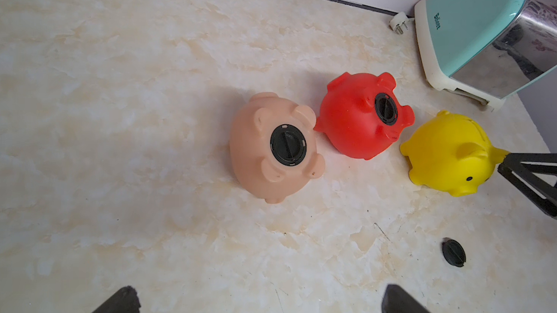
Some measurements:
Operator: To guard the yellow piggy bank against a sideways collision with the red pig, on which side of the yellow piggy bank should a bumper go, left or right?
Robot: left
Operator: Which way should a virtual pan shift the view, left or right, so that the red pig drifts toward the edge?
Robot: left
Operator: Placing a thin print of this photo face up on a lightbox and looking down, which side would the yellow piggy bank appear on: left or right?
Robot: right
